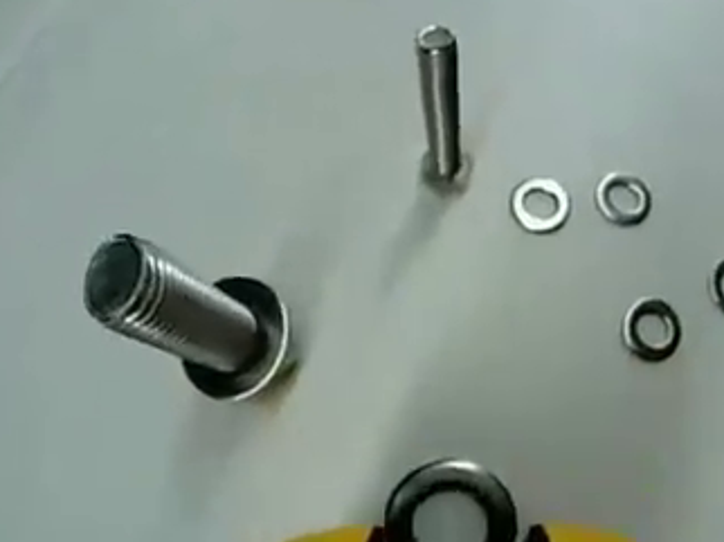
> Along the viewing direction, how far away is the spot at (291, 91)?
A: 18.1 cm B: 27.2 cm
A
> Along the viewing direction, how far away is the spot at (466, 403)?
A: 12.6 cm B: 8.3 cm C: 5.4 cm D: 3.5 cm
A
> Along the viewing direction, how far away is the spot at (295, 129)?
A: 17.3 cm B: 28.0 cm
A
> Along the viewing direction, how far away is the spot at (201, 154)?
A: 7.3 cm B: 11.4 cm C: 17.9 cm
C
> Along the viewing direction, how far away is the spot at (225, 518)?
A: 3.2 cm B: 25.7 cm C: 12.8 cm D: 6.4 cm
C
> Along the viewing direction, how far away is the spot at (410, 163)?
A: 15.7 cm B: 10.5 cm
A
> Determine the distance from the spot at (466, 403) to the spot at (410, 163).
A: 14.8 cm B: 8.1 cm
B
